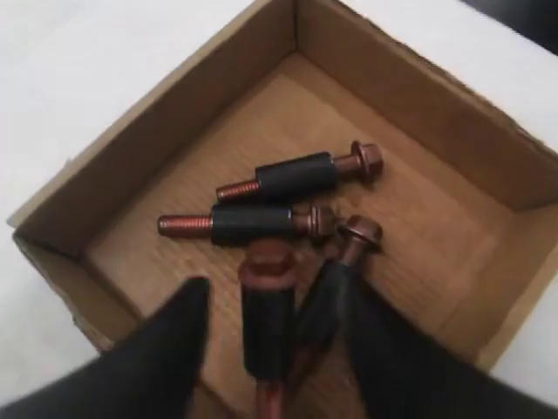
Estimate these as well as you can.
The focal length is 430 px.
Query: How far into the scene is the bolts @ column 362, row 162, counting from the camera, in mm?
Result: The camera is 196 mm from the bolts @ column 362, row 162.
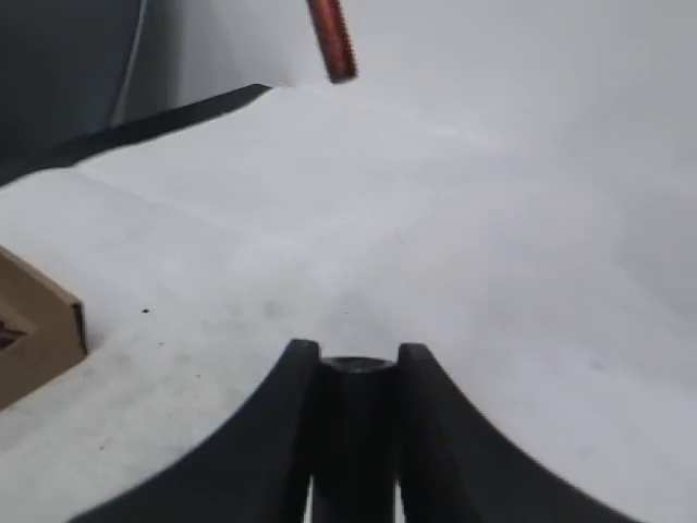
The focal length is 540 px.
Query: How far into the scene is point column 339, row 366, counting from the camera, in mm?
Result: The camera is 110 mm from point column 339, row 366.
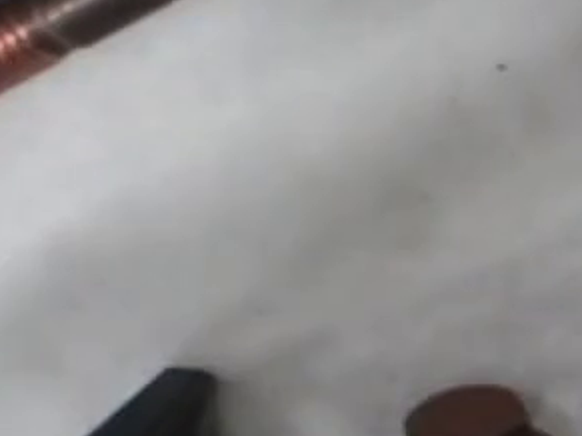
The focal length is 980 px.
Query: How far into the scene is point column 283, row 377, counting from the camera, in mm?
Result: The camera is 129 mm from point column 283, row 377.
